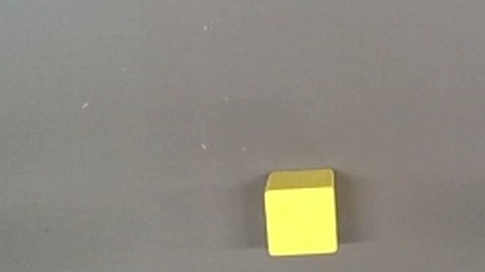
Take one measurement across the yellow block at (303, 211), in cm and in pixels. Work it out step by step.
Real size ≈ 5.1 cm
Endpoints: (266, 214), (338, 210)
Size in the image = √((338 − 266)² + (214 − 210)²) = 72 px
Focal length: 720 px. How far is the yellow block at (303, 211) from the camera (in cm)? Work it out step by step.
Distance = focal length × real size / size in the image = 720 × 5.1 / 72 = 51.0 cm
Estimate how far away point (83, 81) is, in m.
0.548
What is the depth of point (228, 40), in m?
0.540
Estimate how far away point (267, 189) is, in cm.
51.1
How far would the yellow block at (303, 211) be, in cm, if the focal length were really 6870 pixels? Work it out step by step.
Distance = focal length × real size / size in the image = 6870 × 5.1 / 72 = 486.6 cm
